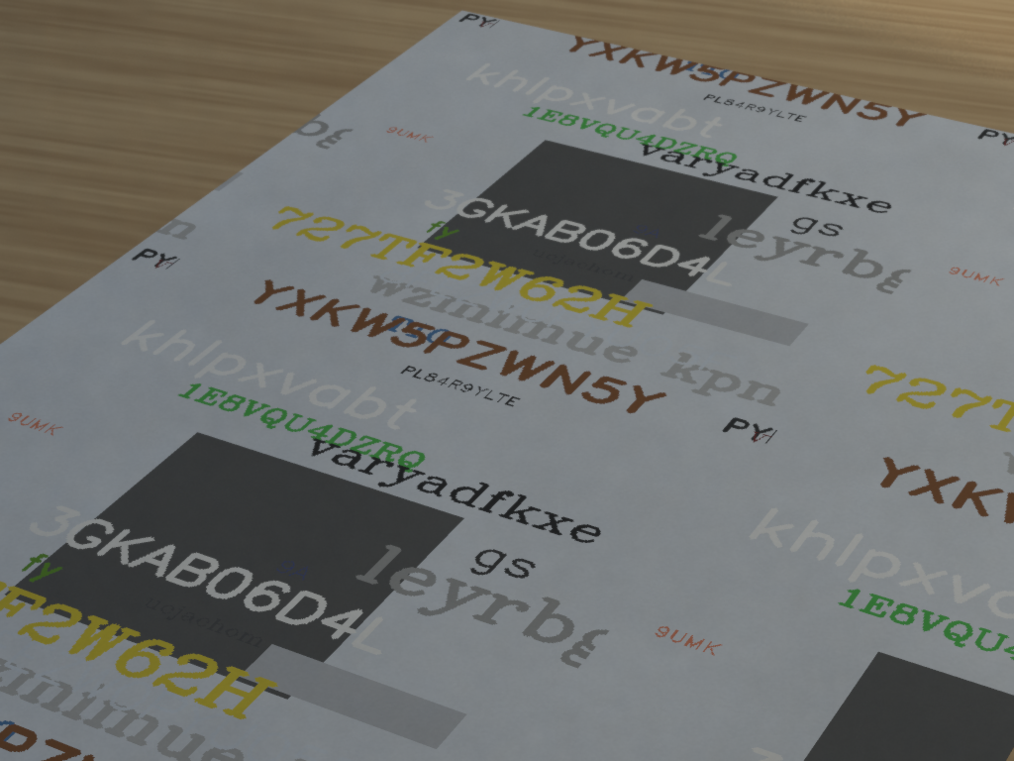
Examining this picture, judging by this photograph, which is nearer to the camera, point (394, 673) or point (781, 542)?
point (394, 673)

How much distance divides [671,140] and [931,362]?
103 millimetres

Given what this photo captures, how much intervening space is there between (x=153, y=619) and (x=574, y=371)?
0.337ft

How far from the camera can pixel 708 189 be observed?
52.6cm

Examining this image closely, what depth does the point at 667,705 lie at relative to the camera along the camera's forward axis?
38.3 centimetres

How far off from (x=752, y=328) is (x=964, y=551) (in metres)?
0.079

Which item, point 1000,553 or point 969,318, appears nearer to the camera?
point 1000,553

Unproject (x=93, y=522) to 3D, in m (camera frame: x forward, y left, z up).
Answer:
(0.426, 0.071, -0.024)

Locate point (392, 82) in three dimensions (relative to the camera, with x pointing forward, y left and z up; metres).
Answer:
(0.571, 0.026, 0.069)

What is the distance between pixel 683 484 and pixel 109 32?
23.1 cm

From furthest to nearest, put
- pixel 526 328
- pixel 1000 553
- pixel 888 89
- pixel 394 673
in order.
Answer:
pixel 888 89 → pixel 526 328 → pixel 1000 553 → pixel 394 673

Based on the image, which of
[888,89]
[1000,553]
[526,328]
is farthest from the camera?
[888,89]

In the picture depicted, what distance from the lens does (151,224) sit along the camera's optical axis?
51.6 centimetres

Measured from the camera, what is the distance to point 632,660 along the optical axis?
0.393 metres

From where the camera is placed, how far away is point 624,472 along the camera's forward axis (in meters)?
0.437

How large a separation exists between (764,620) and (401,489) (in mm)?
71

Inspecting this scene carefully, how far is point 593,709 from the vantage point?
38.3cm

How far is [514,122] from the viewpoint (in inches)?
21.79

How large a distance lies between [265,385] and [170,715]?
95mm

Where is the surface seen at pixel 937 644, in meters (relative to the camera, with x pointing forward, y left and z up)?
(0.395, -0.069, -0.042)

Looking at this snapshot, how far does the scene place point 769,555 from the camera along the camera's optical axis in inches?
16.37

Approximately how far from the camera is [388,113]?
0.558 meters
